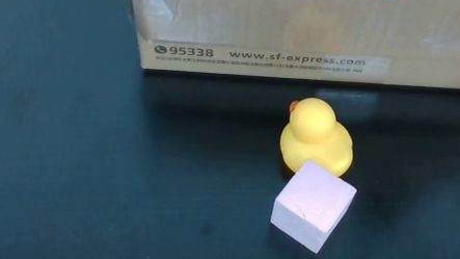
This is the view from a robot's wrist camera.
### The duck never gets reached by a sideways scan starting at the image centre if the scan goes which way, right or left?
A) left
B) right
A)

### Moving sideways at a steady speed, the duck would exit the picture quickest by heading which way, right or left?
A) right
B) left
A)

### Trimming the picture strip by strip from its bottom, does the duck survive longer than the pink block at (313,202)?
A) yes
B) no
A)

